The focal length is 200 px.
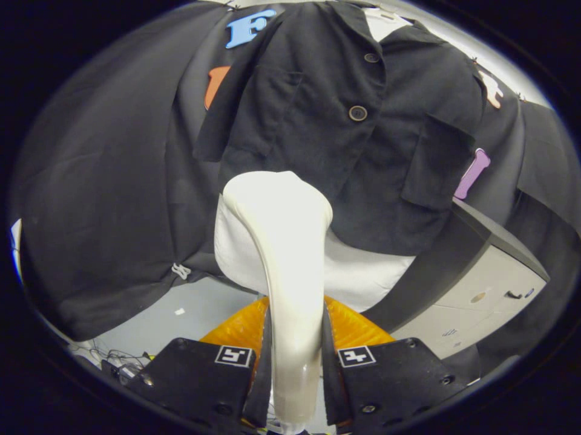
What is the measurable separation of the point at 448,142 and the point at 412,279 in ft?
0.91

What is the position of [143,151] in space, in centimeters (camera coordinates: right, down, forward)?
(-67.4, -34.7, 64.2)

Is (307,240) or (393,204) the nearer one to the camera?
(307,240)

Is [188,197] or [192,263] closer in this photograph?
[188,197]

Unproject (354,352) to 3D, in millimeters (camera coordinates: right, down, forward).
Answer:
(26, 65, 59)

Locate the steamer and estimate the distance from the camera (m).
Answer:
[286,254], 0.121 m

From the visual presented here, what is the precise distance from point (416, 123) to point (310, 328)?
291 millimetres

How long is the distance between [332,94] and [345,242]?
0.24 m

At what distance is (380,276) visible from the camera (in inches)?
11.19

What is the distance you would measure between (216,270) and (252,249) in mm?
1170

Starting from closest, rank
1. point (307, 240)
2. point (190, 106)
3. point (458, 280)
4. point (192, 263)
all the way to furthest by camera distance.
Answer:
1. point (307, 240)
2. point (458, 280)
3. point (190, 106)
4. point (192, 263)

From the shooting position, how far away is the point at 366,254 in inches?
11.14

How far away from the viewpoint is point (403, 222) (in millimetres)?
251

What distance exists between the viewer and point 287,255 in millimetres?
121

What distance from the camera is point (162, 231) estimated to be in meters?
0.98

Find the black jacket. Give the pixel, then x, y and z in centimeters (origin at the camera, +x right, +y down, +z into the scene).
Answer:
(344, 139), at (6.6, -11.3, 21.9)

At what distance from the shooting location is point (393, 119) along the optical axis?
19.8 centimetres

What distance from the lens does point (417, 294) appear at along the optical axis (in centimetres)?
26.7

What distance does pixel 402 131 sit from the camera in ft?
0.67
